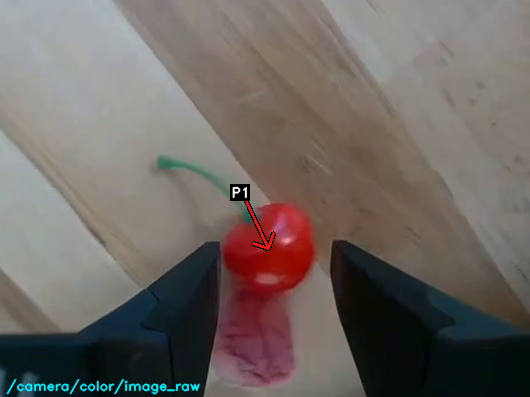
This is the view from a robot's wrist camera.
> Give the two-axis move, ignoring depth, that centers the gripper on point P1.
0.004 m to the left / 0.004 m up
